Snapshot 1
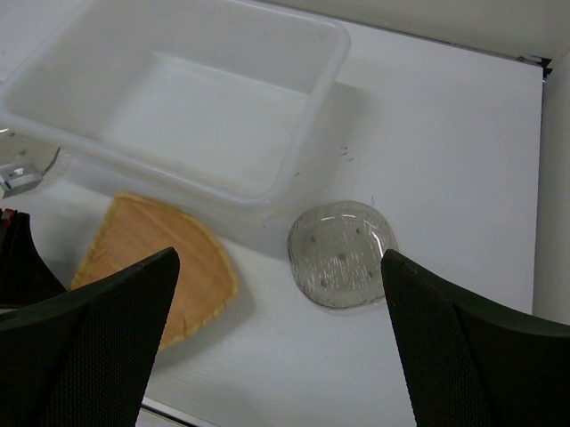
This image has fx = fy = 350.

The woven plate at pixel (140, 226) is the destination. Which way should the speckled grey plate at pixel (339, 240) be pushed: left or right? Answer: left
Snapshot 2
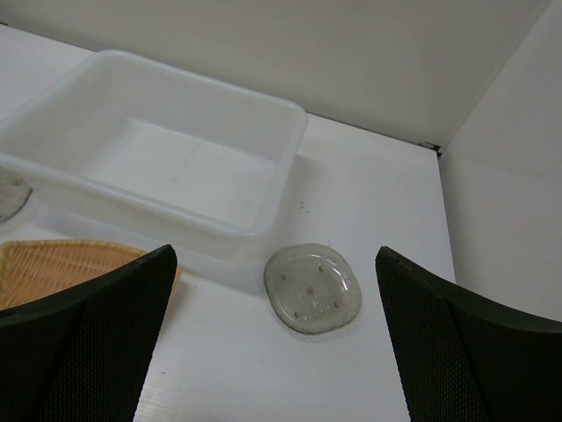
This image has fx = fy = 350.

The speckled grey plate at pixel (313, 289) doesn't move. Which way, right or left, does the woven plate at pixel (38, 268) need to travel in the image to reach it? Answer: right
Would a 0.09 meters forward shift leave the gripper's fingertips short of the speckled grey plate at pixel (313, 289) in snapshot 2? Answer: yes
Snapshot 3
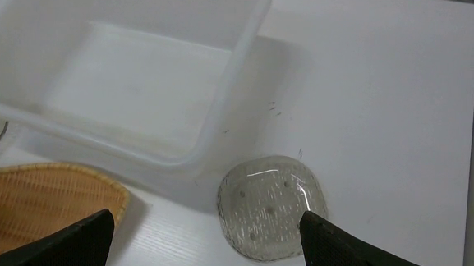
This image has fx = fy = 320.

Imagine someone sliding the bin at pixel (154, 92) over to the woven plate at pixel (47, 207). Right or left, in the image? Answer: left
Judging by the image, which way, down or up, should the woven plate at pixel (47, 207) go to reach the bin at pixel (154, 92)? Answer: up
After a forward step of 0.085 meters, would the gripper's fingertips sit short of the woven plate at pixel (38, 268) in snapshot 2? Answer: yes
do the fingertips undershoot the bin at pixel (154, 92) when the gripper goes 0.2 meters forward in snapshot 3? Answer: yes
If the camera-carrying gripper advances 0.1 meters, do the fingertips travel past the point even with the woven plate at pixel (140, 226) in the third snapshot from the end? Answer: no
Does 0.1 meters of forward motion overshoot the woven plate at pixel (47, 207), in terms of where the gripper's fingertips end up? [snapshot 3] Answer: no
